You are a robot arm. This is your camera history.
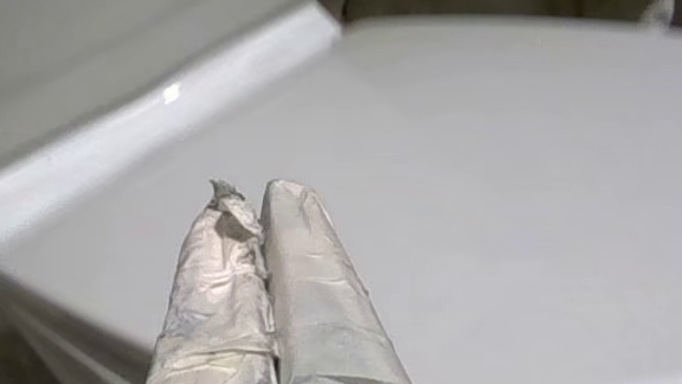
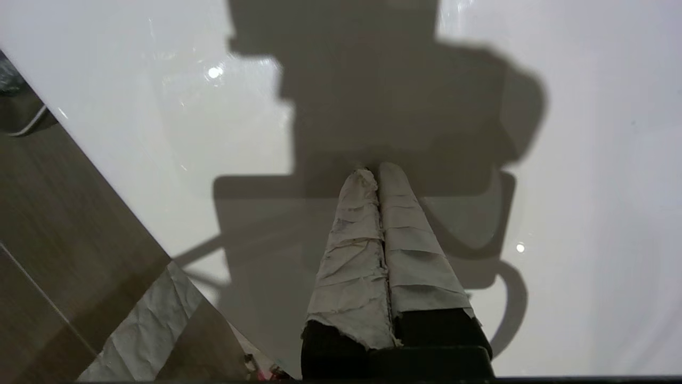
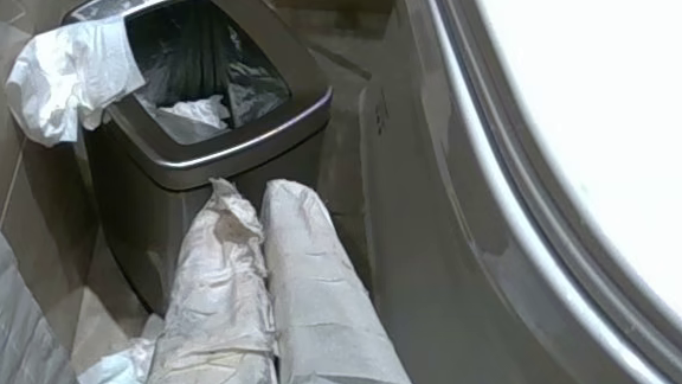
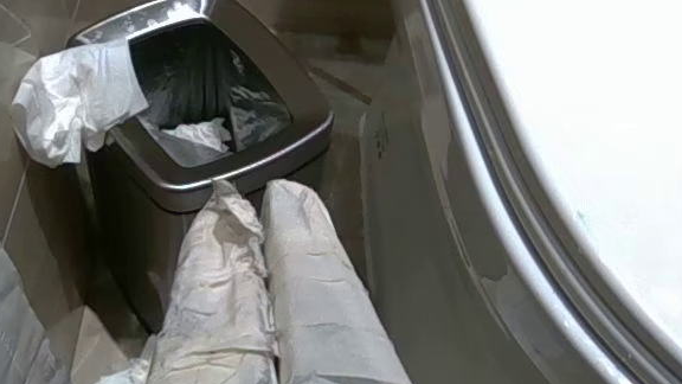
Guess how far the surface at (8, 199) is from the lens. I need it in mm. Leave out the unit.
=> 551
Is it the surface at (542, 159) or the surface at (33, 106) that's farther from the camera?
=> surface at (33, 106)
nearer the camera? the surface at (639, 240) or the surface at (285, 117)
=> surface at (639, 240)
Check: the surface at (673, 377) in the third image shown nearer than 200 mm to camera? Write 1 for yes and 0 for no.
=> 0
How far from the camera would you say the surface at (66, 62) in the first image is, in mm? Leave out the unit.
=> 547
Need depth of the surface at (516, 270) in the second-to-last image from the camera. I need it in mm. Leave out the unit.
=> 428
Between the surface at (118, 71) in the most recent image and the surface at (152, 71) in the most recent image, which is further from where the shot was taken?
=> surface at (152, 71) in the most recent image
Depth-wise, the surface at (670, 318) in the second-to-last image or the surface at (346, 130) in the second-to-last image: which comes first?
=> surface at (670, 318) in the second-to-last image
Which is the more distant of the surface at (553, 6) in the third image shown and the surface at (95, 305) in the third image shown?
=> surface at (95, 305) in the third image shown
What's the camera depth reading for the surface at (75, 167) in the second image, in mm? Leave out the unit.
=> 507
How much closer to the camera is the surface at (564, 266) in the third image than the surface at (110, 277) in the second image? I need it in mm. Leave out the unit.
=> 118
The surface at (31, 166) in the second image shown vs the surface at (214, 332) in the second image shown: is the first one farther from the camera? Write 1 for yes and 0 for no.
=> 0
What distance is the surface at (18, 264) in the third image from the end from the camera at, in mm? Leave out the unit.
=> 399
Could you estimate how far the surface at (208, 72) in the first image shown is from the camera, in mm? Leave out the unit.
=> 694
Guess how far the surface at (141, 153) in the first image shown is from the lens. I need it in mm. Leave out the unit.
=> 627
